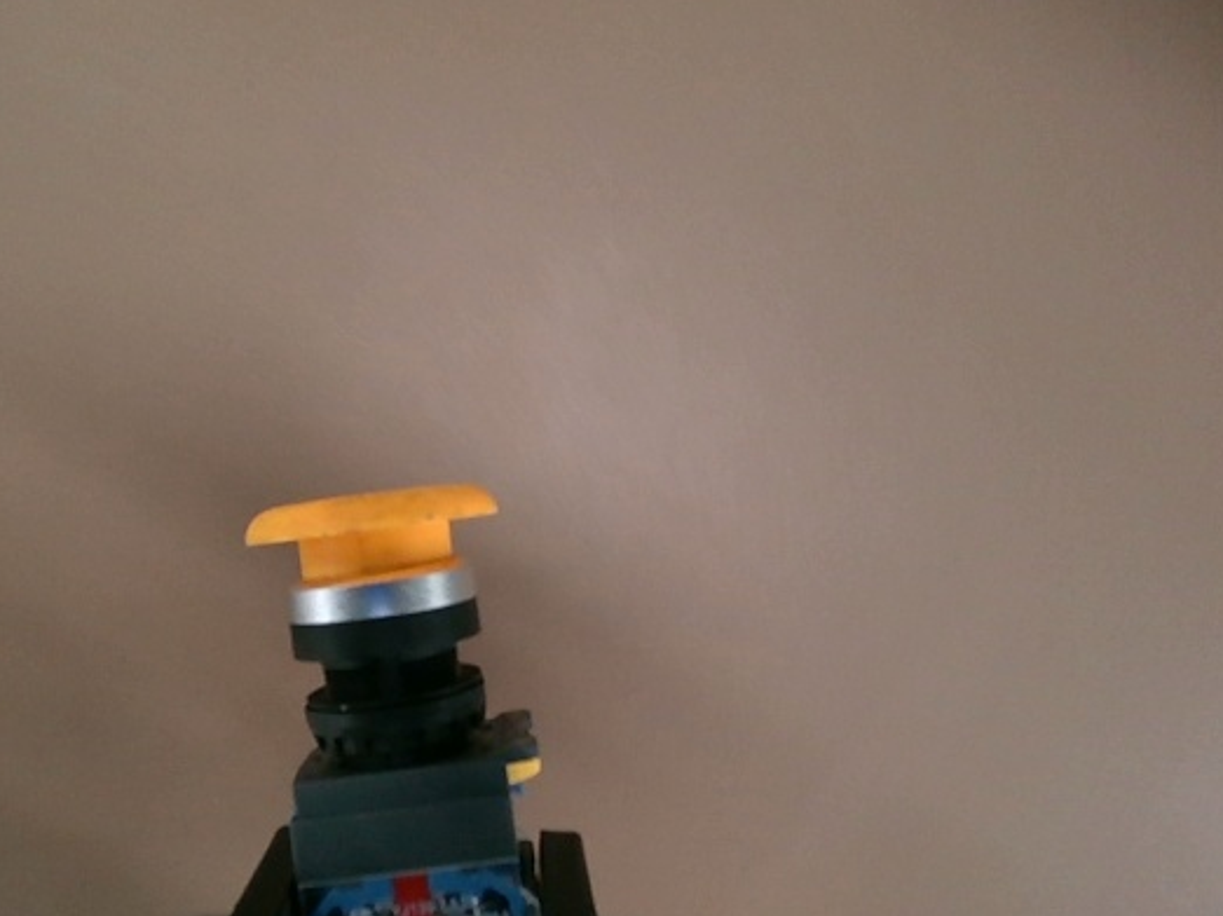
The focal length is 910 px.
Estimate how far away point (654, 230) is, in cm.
34.2
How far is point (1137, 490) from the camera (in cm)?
35.5
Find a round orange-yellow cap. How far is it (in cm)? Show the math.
Location: (373, 518)
Opposite edges: (367, 495), (377, 579)
Apparent size = sqrt((377 - 367)^2 + (579 - 495)^2) = 85 px
Actual size: about 1.3 cm
Distance from the camera = focal length * actual size / apparent size = 910 * 1.3 / 85 = 13.9 cm
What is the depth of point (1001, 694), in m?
0.367
